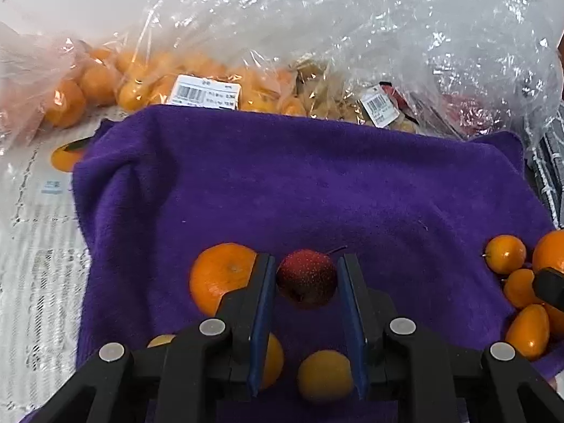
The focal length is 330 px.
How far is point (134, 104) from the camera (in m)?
0.25
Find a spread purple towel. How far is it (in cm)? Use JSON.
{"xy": [310, 193], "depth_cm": 23.8}
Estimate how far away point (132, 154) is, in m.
0.17
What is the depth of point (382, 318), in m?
0.08
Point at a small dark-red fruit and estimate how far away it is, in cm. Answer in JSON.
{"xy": [306, 278], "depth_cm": 11.5}
